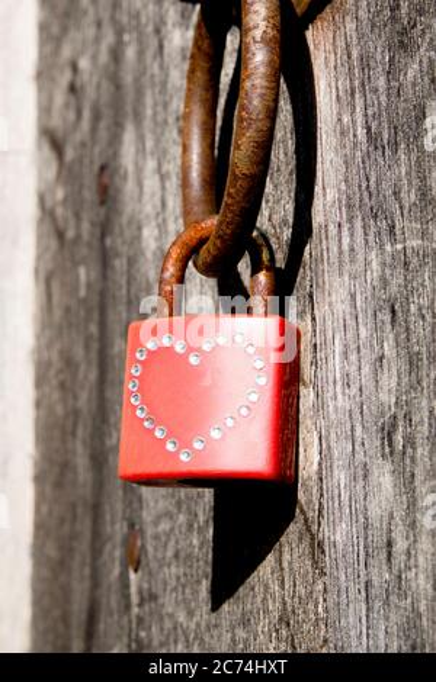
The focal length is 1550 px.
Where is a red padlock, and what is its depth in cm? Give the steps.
Location: (210, 391)
Edge pixels: (204, 483), (207, 231)
Apparent size = √((207 - 204)² + (483 - 231)²) = 252 px
Physical size ≈ 6.0 cm
Distance from the camera = focal length × physical size / apparent size = 1550 × 6.0 / 252 = 36.9 cm
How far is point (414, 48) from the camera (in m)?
0.345
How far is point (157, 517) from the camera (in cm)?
47.2
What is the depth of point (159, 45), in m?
0.493
